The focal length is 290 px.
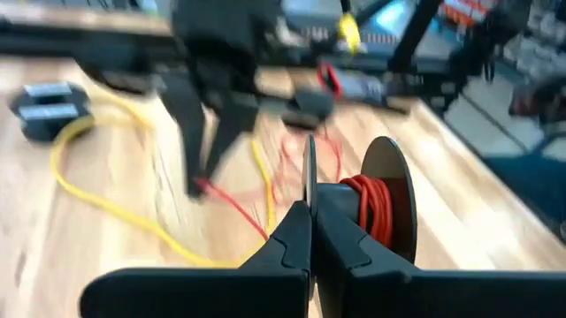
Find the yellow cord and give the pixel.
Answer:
(107, 208)

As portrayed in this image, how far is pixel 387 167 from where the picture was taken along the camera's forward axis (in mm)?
119

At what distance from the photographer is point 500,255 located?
344 mm

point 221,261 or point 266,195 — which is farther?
point 266,195

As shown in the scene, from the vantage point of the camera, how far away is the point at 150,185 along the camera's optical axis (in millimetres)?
298

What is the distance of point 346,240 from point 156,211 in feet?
0.83

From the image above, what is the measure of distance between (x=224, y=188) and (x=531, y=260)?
0.39 meters

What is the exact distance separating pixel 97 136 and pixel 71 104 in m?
0.04

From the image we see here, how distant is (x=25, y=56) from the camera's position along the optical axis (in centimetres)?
38.7

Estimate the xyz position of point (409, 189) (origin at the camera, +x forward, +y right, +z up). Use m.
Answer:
(0.103, 0.045, -0.010)

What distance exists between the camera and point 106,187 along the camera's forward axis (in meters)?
0.28

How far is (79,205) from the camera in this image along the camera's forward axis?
0.871 ft

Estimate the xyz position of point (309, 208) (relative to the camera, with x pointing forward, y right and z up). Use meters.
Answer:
(0.093, 0.008, -0.015)

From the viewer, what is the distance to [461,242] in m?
0.34

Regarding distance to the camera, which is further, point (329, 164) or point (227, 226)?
point (329, 164)

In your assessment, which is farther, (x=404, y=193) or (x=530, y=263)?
(x=530, y=263)

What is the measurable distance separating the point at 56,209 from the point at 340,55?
0.54 m

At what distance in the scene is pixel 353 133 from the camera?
1.467 ft
